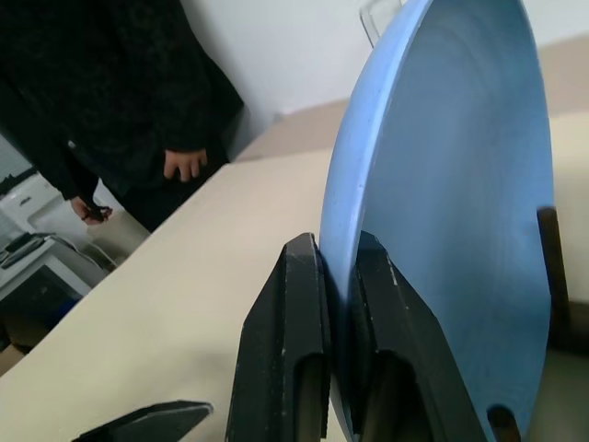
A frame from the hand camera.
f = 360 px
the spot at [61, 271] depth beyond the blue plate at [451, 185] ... 1.20 m.
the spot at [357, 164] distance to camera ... 0.07 m.
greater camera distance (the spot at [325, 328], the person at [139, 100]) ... The person at [139, 100].
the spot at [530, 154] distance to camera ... 0.19 m.
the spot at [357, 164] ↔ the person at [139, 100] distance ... 0.87 m.
